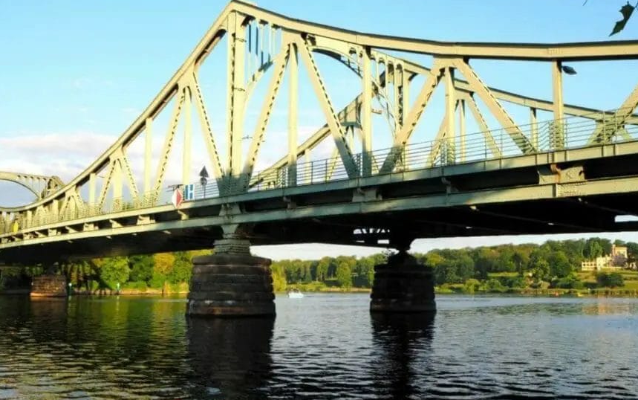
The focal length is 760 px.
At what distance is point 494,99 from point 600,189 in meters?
6.49

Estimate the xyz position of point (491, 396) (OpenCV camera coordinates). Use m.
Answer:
(5.15, 5.88, 22.99)

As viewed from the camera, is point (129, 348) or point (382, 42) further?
point (382, 42)

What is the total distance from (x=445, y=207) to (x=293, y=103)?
1817 centimetres

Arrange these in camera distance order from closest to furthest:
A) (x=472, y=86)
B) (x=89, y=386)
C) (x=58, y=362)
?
1. (x=89, y=386)
2. (x=58, y=362)
3. (x=472, y=86)

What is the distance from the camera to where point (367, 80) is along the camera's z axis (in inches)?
1774

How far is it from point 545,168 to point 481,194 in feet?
11.3

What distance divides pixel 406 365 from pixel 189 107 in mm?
40220

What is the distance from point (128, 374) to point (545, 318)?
50425 millimetres

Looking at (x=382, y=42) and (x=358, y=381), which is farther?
(x=382, y=42)

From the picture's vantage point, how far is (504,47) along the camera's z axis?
3570 centimetres

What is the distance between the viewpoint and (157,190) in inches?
2492

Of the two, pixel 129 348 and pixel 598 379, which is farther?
pixel 129 348

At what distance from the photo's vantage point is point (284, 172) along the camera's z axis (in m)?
47.7

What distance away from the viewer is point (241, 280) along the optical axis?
5223 cm

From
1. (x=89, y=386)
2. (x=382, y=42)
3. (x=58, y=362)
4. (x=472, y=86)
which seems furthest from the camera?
(x=382, y=42)

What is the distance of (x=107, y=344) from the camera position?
1534 inches

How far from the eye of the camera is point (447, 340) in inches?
1675

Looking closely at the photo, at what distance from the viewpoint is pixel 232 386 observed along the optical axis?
24.3 metres

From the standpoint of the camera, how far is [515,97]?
181 ft

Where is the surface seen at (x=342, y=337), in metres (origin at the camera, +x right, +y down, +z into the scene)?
(1.41, 8.18, 45.52)

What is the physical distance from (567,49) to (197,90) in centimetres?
3769

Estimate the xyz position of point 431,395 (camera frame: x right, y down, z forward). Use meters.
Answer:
(3.41, 5.90, 23.19)
